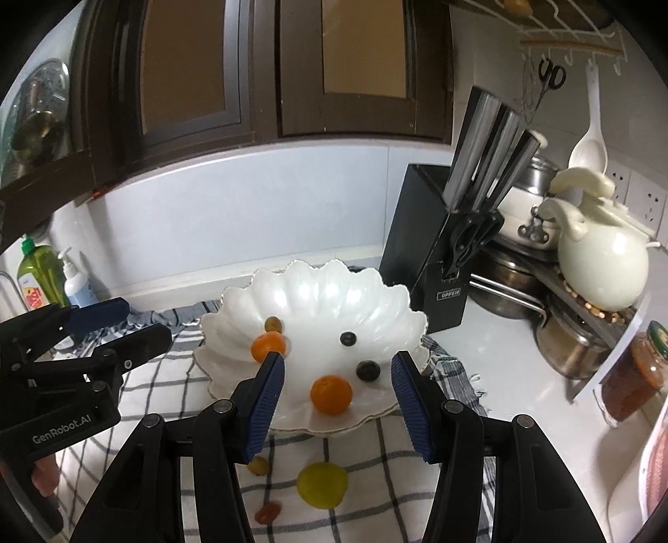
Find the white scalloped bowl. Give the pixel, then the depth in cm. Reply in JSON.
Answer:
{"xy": [317, 293], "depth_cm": 40.6}

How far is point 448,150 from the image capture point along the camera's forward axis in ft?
1.378

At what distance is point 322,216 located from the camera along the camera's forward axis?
16.86 inches

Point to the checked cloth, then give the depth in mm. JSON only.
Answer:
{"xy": [373, 466], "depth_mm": 216}

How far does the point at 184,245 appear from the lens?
38.8cm

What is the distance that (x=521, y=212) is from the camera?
1.011ft

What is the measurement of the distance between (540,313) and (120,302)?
53.6 centimetres

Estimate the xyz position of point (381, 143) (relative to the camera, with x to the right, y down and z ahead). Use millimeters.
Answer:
(76, -255, 400)

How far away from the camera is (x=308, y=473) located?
0.594 feet

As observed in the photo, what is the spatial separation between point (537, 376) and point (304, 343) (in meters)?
0.357

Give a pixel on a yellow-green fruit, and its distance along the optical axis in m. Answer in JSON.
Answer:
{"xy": [322, 485], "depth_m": 0.171}

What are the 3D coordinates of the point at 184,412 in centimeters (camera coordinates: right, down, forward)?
(-19.5, 15.9, 25.7)

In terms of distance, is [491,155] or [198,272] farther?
[198,272]

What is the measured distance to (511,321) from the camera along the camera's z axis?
0.383m

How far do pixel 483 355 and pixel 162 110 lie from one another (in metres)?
0.748

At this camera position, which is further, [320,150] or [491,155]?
[320,150]

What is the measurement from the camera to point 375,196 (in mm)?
430

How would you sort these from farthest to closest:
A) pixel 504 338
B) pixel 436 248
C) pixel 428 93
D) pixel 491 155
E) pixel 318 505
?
pixel 428 93 → pixel 504 338 → pixel 436 248 → pixel 491 155 → pixel 318 505

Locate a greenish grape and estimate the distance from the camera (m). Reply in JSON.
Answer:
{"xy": [274, 323], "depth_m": 0.355}

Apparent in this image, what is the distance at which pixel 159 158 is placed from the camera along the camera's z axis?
1.241 ft

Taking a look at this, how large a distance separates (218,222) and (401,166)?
1.072 feet

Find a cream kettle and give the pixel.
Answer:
(601, 259)

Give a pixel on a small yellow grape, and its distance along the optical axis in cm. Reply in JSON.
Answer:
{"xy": [258, 465], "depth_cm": 20.2}
